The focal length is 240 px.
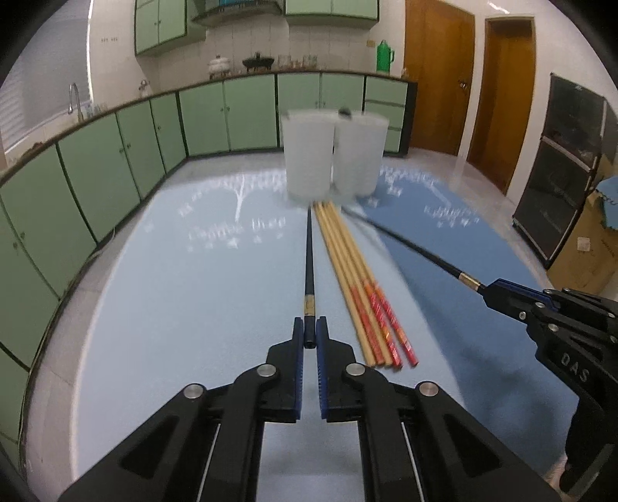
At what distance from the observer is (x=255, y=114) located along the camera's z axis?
173.8 centimetres

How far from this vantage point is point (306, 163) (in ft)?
1.012

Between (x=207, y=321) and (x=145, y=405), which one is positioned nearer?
(x=145, y=405)

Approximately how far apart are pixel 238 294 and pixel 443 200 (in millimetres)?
368

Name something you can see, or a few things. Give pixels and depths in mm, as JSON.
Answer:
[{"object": "mat", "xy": [174, 309], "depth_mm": 203}]

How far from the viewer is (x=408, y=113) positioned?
1.645m

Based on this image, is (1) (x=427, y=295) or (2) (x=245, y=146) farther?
(2) (x=245, y=146)

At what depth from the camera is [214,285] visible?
0.742 ft

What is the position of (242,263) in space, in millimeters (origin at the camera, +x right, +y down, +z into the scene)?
(-71, 1, 249)

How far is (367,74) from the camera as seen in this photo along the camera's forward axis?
4.712 feet

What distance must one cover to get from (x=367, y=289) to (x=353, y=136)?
0.681ft

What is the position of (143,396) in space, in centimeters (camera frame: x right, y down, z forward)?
(-13.6, 11.1, 13.6)

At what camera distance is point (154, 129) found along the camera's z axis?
53.33 inches

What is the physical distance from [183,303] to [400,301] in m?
0.211

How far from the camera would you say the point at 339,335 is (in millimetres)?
190

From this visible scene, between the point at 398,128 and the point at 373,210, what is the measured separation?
1952mm

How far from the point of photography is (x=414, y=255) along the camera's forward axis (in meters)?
0.260

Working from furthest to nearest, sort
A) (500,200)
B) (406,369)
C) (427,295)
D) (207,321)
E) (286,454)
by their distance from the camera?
(500,200) → (427,295) → (207,321) → (406,369) → (286,454)
